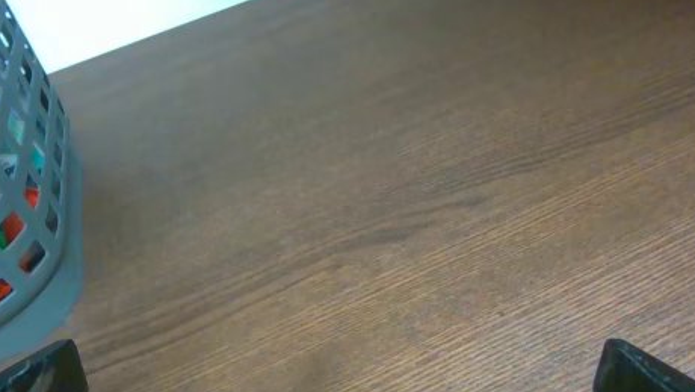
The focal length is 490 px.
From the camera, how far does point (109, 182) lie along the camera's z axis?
38.3 centimetres

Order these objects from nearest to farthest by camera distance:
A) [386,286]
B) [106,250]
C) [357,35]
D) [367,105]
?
[386,286] < [106,250] < [367,105] < [357,35]

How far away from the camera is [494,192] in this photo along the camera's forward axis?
0.303m

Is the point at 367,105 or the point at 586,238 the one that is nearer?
the point at 586,238

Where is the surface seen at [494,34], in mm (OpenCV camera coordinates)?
(130, -143, 430)

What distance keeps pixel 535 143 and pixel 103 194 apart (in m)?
0.318

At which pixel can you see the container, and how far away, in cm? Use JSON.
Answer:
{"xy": [17, 317], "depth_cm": 27.4}

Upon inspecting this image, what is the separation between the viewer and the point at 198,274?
0.985 feet

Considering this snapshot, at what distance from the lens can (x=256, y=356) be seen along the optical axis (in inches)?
10.02

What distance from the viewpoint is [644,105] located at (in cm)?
33.2

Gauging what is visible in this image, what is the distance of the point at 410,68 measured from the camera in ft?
1.363

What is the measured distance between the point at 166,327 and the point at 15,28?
0.767ft

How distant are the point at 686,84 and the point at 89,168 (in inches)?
17.98

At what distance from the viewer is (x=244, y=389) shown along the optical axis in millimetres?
243

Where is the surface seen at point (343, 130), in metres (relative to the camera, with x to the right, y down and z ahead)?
(-0.003, -0.050, 0.373)

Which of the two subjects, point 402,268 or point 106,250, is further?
point 106,250

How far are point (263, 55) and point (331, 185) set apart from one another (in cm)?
21.1

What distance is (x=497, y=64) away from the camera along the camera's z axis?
1.303 feet
